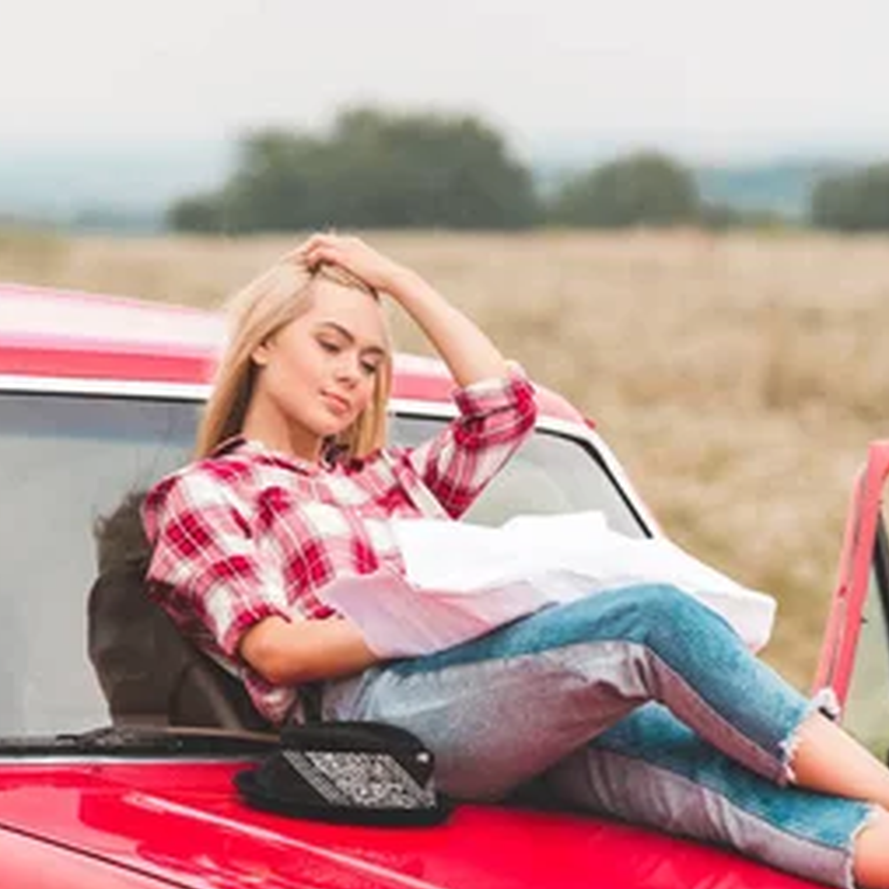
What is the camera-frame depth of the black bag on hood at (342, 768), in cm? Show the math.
Edges: (236, 789), (450, 801)
True size parallel to the image plane ≈ 27.2 cm
Size in the image = √((450 - 236)² + (801 - 789)²) = 214 px
Focal length ≈ 5290 px
Depth = focal length × true size / size in the image = 5290 × 27.2 / 214 = 672.4 cm
